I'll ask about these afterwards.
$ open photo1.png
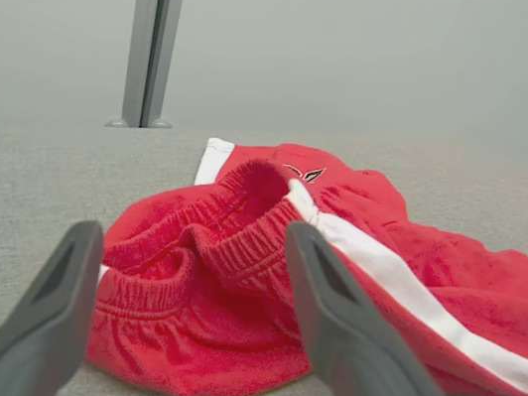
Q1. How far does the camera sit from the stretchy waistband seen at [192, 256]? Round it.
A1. Roughly 21 cm.

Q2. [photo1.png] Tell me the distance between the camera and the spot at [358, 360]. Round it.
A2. Around 7 cm.

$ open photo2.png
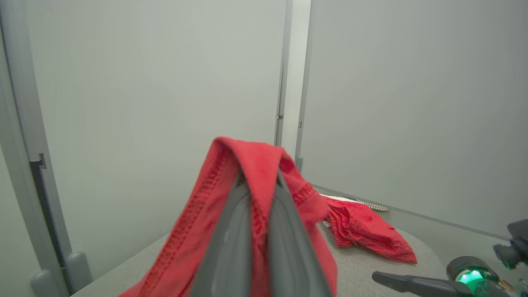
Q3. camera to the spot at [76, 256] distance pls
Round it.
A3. Approximately 47 cm.

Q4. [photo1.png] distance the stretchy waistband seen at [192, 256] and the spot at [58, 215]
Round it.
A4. Looks like 11 cm.

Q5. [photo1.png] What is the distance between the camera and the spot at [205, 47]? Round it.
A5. Close to 71 cm.

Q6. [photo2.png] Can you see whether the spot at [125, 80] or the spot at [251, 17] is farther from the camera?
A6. Looks like the spot at [251, 17].

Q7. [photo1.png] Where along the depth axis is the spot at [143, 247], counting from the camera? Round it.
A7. Its depth is about 21 cm.

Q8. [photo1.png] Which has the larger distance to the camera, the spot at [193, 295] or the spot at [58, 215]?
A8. Looks like the spot at [58, 215].

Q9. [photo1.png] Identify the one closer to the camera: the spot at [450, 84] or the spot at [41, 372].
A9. That would be the spot at [41, 372].

